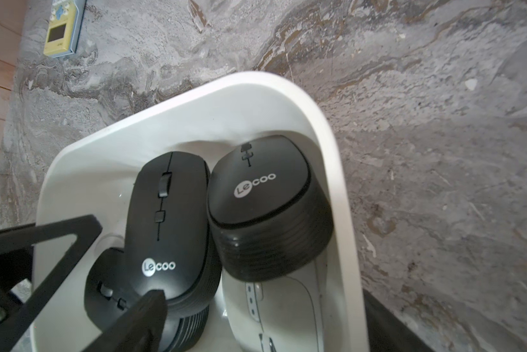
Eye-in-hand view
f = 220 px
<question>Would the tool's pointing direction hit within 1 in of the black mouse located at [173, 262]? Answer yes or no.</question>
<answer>no</answer>
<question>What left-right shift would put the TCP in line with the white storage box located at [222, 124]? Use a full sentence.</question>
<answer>The side-to-side move that centers the gripper on the white storage box located at [222, 124] is 2.4 cm to the left.</answer>
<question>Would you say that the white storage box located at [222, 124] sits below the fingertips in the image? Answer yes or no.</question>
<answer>No.</answer>
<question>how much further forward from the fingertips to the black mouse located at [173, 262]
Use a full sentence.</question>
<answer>The gripper's remaining advance to be level with the black mouse located at [173, 262] is 2.4 cm.</answer>
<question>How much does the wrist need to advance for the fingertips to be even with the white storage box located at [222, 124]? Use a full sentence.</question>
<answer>The forward distance from the fingertips along the tool axis to the white storage box located at [222, 124] is 7.4 cm.</answer>
